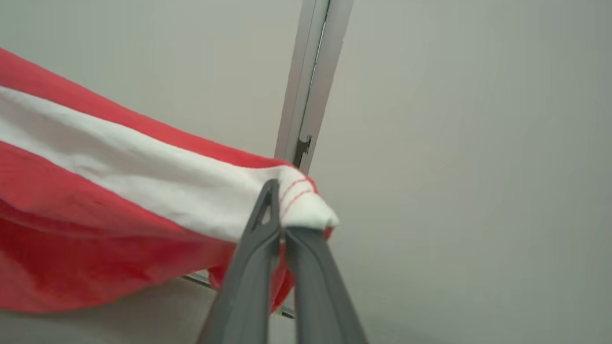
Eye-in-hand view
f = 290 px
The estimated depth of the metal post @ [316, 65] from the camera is 42.3 centimetres.
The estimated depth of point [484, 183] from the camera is 44.6 centimetres.
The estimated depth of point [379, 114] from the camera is 43.5 centimetres.
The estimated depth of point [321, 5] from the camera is 39.4 centimetres.
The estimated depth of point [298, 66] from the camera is 42.9 centimetres.
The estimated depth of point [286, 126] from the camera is 47.2 centimetres.
